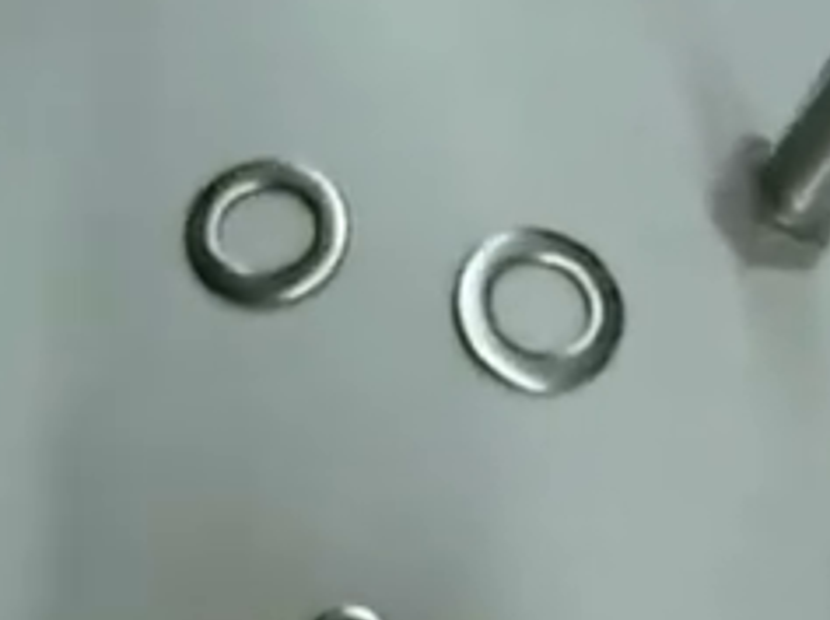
> Jaw opening for the small washer near x=257, y=288?
1) 100 millimeters
2) 35 millimeters
3) 169 millimeters
4) 59 millimeters
2)
> From the camera, how far is the small washer near x=257, y=288?
1) 71 millimeters
2) 152 millimeters
3) 33 millimeters
2)
